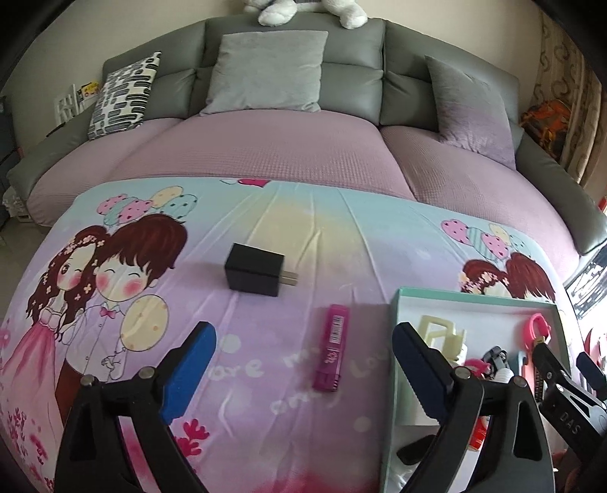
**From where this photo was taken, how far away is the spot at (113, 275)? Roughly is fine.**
About 22 centimetres from the camera.

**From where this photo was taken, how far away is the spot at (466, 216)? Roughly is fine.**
About 34 centimetres from the camera.

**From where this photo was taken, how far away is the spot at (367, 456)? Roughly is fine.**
About 13 centimetres from the camera.

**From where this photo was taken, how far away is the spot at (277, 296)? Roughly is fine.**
About 23 centimetres from the camera.

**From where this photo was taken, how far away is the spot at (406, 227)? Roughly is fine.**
About 30 centimetres from the camera.

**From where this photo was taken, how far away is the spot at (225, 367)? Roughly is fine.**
About 18 centimetres from the camera.

